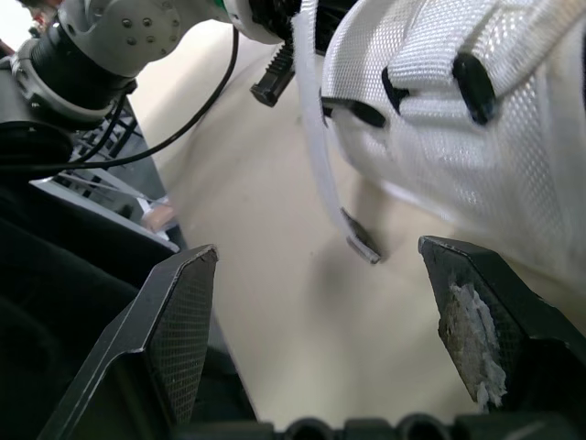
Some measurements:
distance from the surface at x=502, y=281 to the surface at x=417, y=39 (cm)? 6.4
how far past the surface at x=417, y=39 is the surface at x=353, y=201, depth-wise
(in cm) 8.1
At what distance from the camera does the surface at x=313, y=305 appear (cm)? 15.9
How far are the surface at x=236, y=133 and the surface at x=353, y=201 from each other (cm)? 14.0
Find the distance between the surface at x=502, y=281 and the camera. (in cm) 6.9
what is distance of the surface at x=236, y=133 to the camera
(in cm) 27.7
